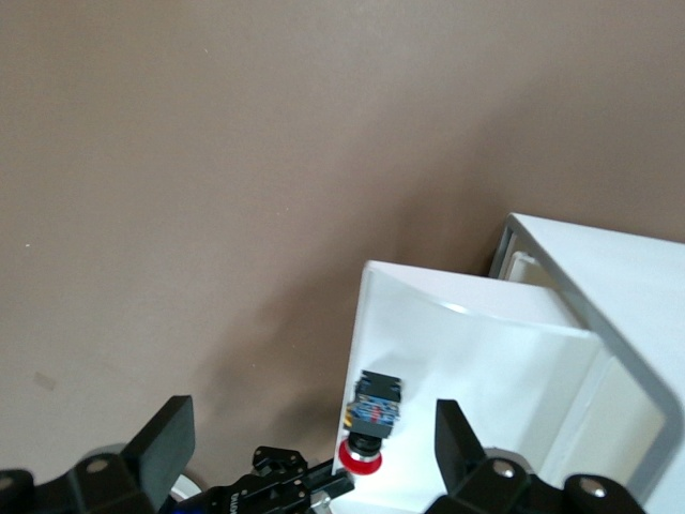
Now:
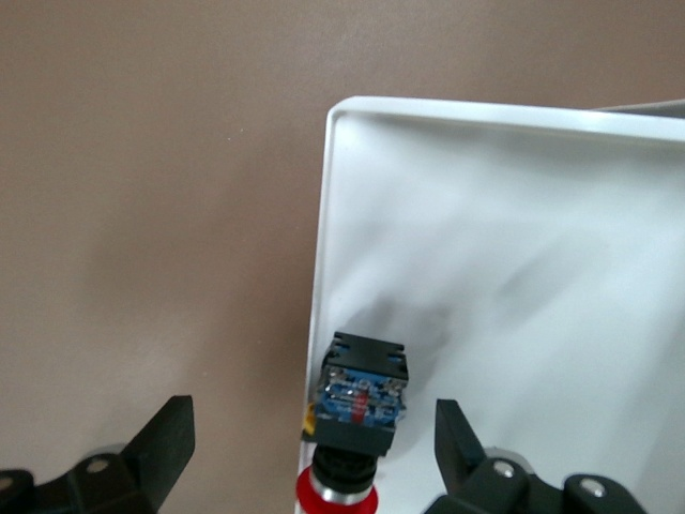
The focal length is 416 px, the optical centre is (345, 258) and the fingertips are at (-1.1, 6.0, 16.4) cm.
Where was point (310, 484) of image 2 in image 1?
[345, 449]
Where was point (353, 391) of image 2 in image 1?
[372, 406]
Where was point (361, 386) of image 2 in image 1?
[376, 404]
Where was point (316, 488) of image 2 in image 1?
[348, 452]
